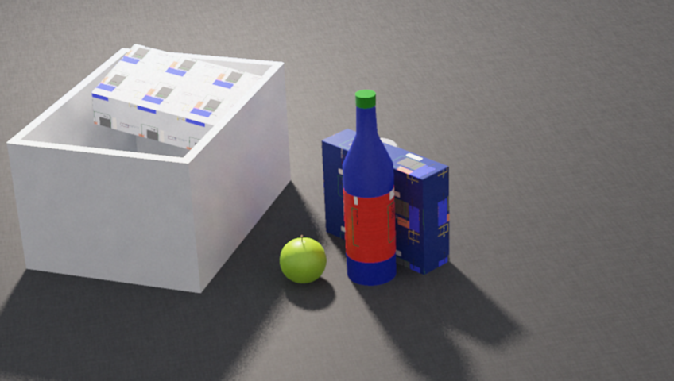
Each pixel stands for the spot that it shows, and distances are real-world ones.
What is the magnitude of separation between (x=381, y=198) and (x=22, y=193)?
557 mm

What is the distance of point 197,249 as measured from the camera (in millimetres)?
2233

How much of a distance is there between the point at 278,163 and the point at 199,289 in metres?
0.35

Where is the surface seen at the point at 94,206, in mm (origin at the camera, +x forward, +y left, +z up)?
(2256, 368, -25)

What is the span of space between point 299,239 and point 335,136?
193 mm

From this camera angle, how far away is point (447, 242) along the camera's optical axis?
7.550 ft

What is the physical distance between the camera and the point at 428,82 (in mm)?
2968

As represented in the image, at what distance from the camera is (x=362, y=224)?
221.8 cm

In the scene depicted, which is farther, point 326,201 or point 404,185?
point 326,201

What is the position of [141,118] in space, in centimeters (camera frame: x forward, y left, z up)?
(238.9, 31.5, 11.5)

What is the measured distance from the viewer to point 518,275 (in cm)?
227.4

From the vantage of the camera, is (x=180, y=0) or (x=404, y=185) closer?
(x=404, y=185)

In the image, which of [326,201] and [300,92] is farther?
[300,92]

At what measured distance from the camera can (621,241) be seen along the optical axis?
2354 millimetres

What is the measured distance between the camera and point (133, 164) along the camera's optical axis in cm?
219.8

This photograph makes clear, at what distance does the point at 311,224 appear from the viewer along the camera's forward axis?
96.42 inches

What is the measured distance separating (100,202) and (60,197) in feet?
0.23
